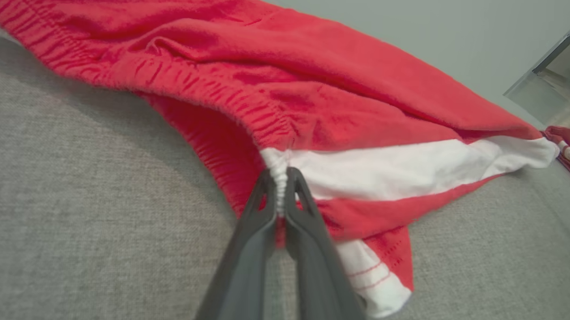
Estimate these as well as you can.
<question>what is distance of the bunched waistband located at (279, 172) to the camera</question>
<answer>3.9 inches</answer>
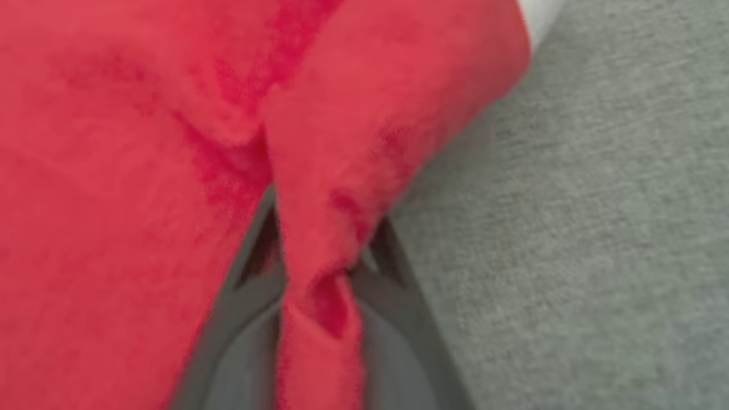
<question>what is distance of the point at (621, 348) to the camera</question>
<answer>4.2 inches</answer>
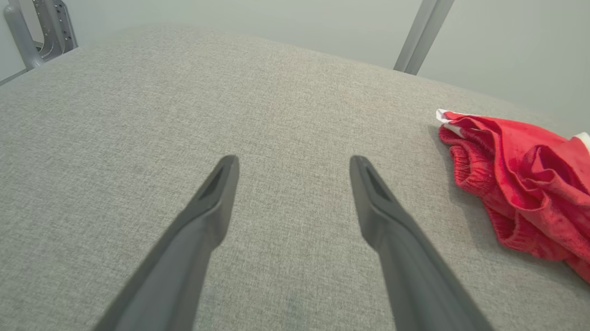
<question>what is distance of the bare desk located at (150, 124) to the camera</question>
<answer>9.1 inches</answer>
